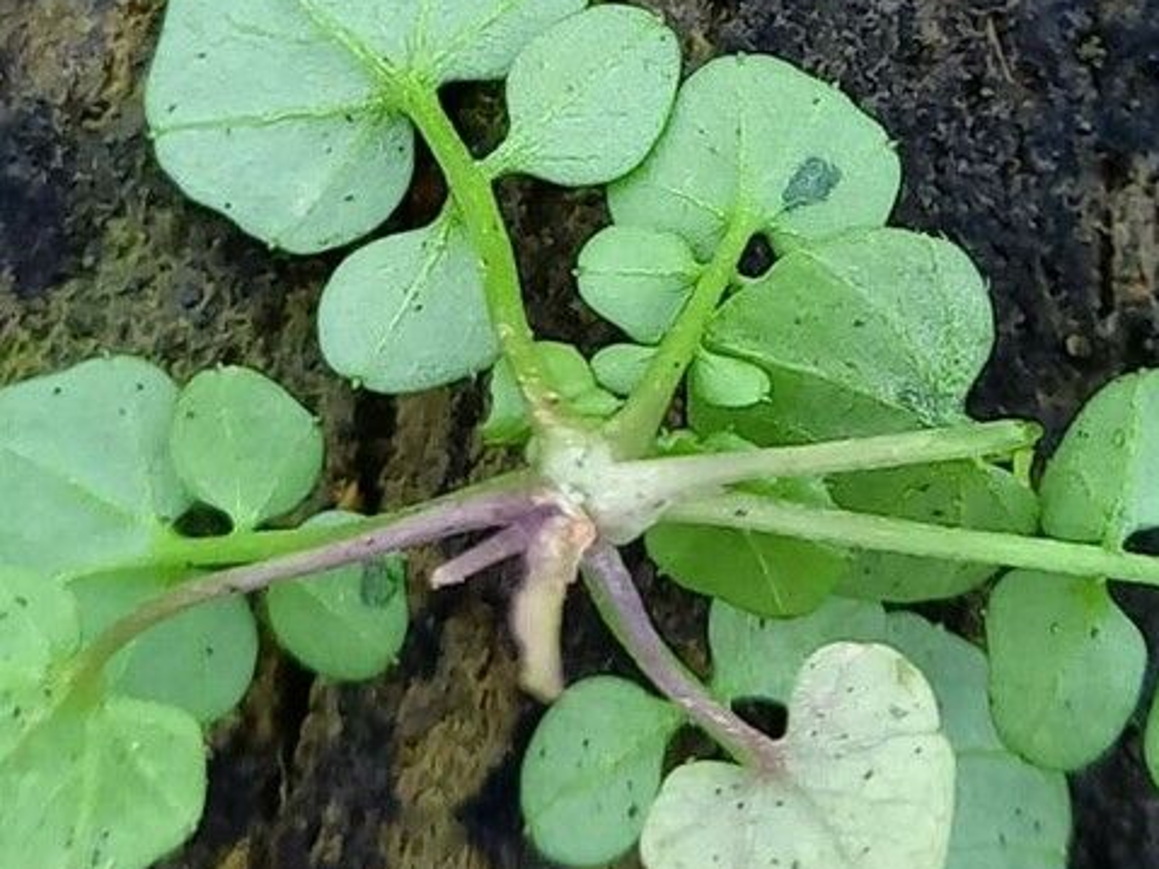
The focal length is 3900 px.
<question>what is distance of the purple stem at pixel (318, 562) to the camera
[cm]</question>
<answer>About 11 cm.</answer>
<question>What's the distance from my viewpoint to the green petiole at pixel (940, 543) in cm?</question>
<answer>About 11 cm.</answer>
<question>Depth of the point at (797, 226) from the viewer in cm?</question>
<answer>About 12 cm.</answer>
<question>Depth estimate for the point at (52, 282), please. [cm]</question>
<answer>About 12 cm.</answer>
